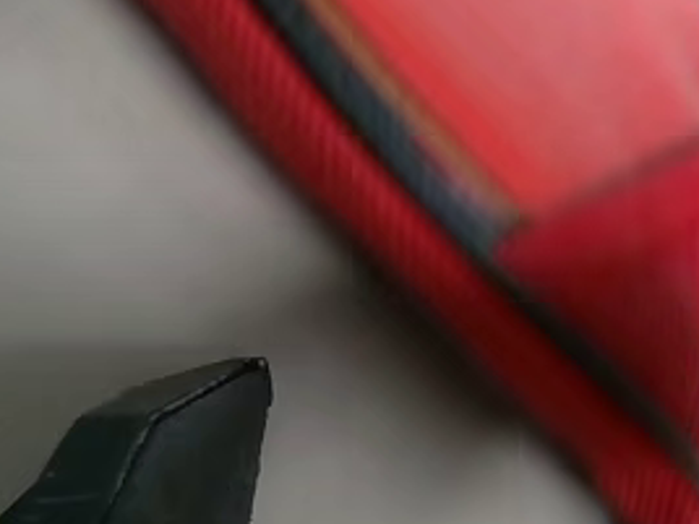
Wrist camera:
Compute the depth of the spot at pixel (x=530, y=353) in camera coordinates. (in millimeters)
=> From the viewpoint of this photo, the spot at pixel (x=530, y=353) is 118 mm away.
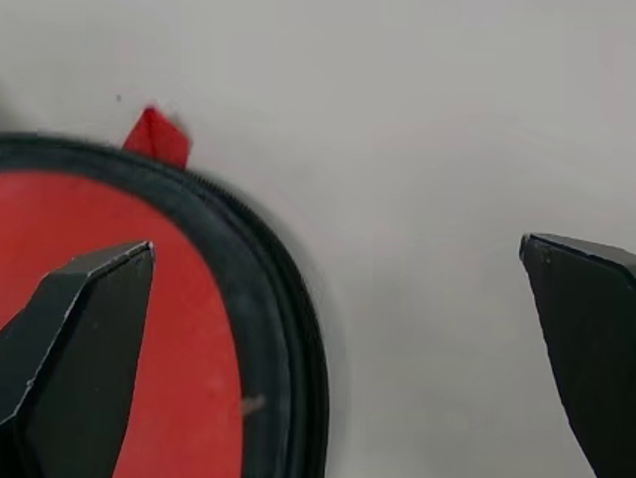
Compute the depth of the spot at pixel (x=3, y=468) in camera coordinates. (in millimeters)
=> From the viewpoint of this photo, the spot at pixel (x=3, y=468) is 58 mm away.
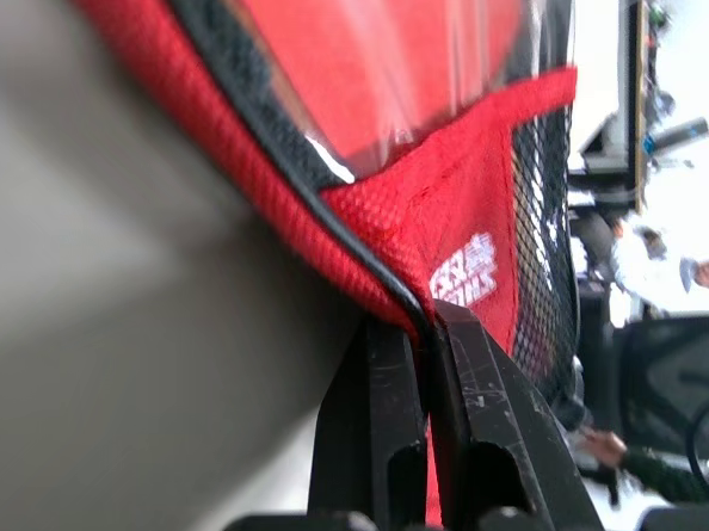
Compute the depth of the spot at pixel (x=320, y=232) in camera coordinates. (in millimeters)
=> From the viewpoint of this photo, the spot at pixel (x=320, y=232) is 71 mm away.
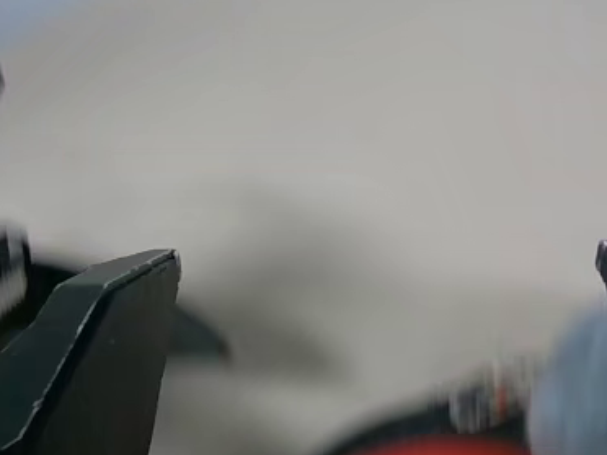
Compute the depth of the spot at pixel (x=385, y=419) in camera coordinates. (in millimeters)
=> From the viewpoint of this photo, the spot at pixel (x=385, y=419) is 211 mm away.
